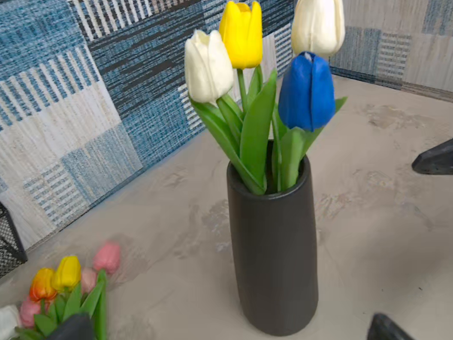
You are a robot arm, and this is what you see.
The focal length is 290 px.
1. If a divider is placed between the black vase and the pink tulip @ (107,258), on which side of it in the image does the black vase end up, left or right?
right
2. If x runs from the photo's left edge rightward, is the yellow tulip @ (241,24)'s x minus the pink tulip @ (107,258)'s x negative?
no
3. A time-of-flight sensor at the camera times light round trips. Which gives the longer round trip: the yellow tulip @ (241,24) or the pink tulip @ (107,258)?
the pink tulip
